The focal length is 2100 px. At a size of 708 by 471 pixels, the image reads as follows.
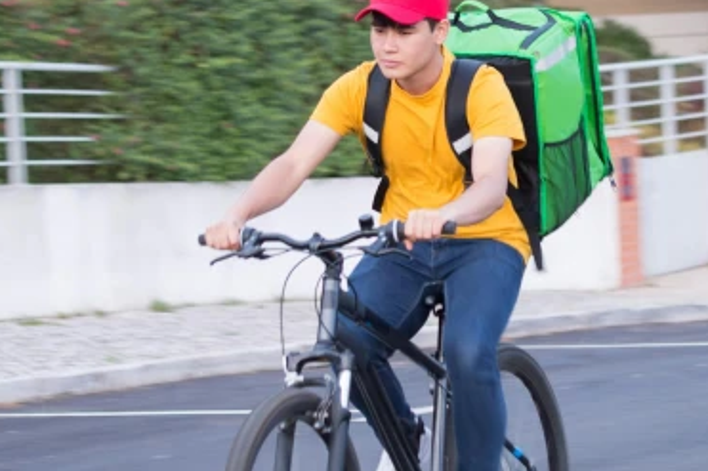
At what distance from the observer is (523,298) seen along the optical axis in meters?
19.1

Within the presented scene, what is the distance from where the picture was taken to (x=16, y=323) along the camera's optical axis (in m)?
15.0

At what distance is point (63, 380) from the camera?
41.3ft

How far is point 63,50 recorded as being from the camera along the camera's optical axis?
53.3 feet

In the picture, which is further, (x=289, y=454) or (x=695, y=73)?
(x=695, y=73)

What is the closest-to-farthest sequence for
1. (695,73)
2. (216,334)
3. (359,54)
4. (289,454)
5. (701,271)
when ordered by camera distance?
(289,454) < (216,334) < (359,54) < (701,271) < (695,73)

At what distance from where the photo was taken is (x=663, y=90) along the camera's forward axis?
74.3ft

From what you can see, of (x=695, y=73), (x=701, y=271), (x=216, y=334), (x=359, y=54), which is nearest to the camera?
(x=216, y=334)

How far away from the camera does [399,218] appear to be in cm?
576

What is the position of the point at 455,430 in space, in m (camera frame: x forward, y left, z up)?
(5.80, -0.28, -0.54)

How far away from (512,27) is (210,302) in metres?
11.2

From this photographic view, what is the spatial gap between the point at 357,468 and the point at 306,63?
12.5 meters

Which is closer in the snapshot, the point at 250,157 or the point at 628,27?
the point at 250,157

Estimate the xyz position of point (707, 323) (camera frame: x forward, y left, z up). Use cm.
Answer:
(1839, -308, -77)

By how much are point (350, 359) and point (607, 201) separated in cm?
1494

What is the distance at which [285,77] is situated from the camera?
17.6 meters

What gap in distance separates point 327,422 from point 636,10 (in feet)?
113

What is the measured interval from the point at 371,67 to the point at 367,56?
1307 centimetres

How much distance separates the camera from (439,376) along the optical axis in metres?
5.91

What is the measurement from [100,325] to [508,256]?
9601mm

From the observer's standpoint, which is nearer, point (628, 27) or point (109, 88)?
point (109, 88)

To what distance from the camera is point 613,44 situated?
33807mm

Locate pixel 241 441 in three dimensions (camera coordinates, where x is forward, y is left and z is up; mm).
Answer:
(5022, 270, -495)
